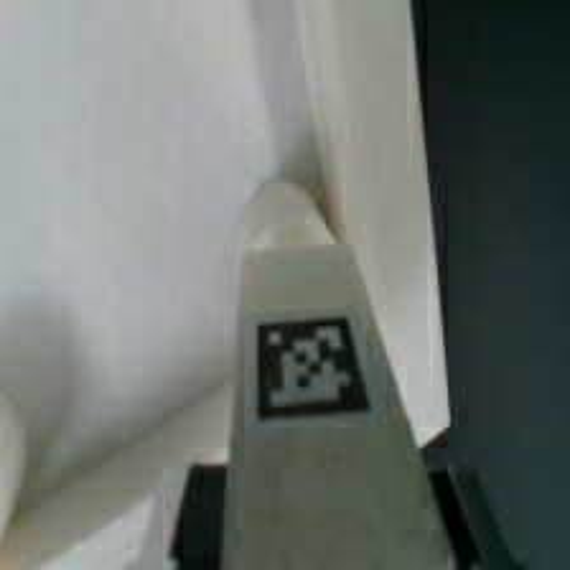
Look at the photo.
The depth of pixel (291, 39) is 136 mm.
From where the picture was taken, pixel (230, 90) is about 136 mm away.
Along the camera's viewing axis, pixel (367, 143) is 118 mm out.
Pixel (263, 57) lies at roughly 136 mm from the camera.
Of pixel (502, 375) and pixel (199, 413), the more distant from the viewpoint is pixel (502, 375).
